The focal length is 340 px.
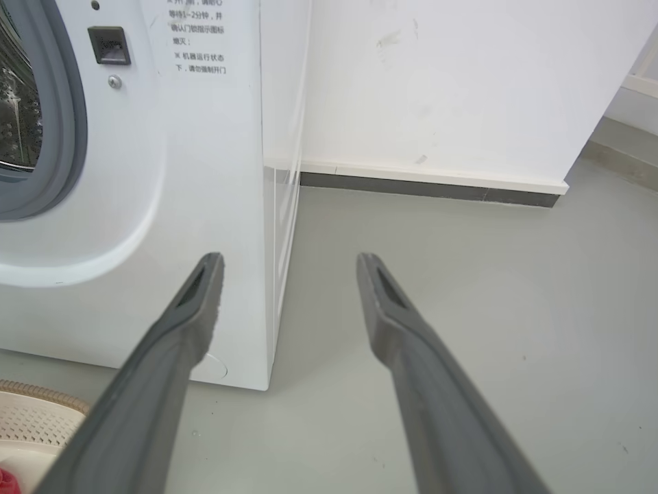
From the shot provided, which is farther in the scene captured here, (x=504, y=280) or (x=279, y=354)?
(x=504, y=280)

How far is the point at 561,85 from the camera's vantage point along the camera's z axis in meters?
0.74

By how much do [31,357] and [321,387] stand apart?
488 mm

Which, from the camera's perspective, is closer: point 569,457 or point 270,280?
point 270,280

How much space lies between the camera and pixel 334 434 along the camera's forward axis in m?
0.49

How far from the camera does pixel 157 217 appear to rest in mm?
262

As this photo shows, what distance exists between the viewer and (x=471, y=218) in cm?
89.9

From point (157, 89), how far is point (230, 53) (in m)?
0.05

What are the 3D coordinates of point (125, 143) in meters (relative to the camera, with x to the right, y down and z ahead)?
(-0.157, -0.080, 0.238)

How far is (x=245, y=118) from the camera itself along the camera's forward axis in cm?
20.5

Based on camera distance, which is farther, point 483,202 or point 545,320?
point 483,202

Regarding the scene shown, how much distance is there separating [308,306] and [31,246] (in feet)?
1.48

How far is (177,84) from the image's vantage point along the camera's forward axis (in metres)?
0.19

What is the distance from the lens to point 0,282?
0.34 metres

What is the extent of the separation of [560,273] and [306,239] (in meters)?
0.56

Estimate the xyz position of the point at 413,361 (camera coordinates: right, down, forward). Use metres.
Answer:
(0.019, 0.025, 0.077)

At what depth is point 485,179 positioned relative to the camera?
2.932ft
